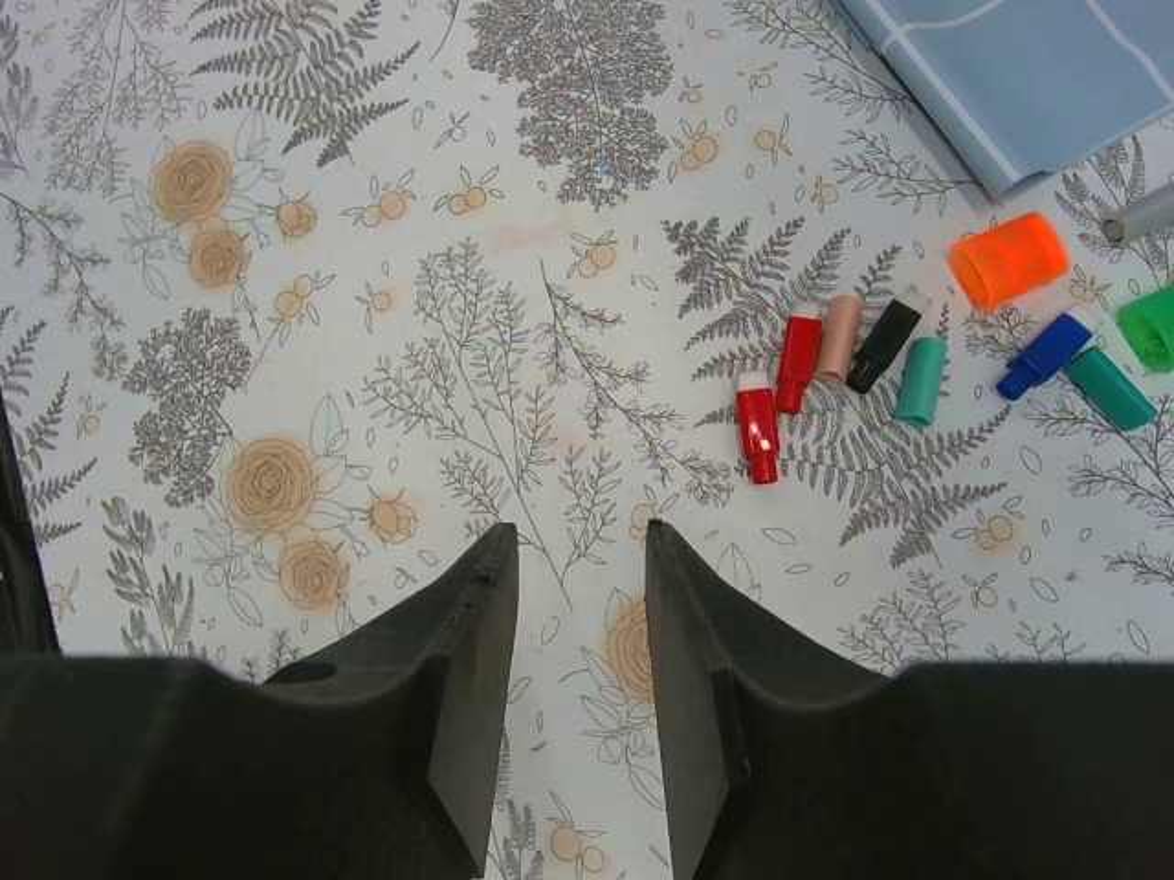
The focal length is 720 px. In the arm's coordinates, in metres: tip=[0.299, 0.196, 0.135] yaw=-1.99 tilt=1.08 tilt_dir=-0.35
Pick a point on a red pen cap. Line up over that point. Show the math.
Red pen cap: pixel (804, 329)
Where the gripper would land: (627, 564)
Gap right in the image: about 0.066 m
Gap up in the image: about 0.082 m
Image right, in the arm's axes = (cos(yaw), sin(yaw)) = (cos(-1.99), sin(-1.99)) = (-0.407, -0.913)
Image up, in the arm's axes = (-sin(yaw), cos(yaw)) = (0.913, -0.407)
Move = gap right * image right + gap up * image up = 0.066 * (-0.407, -0.913) + 0.082 * (0.913, -0.407) = (0.048, -0.094) m
Goal = tip + move = (0.299, 0.196) + (0.048, -0.094) = (0.347, 0.102) m
Distance to move = sqrt(0.048^2 + (-0.094)^2) = 0.106 m
Lined up to begin with (within 0.02 m)? 0.106 >= 0.02, so no
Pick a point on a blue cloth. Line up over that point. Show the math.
Blue cloth: pixel (1030, 83)
Where the gripper would land: (627, 564)
Gap right in the image: about 0.157 m
Gap up in the image: about 0.179 m
Image right, in the arm's axes = (cos(yaw), sin(yaw)) = (cos(-1.99), sin(-1.99)) = (-0.407, -0.913)
Image up, in the arm's axes = (-sin(yaw), cos(yaw)) = (0.913, -0.407)
Move = gap right * image right + gap up * image up = 0.157 * (-0.407, -0.913) + 0.179 * (0.913, -0.407) = (0.100, -0.216) m
Goal = tip + move = (0.299, 0.196) + (0.100, -0.216) = (0.399, -0.020) m
Distance to move = sqrt(0.100^2 + (-0.216)^2) = 0.238 m
Lined up to begin with (within 0.02 m)? 0.238 >= 0.02, so no
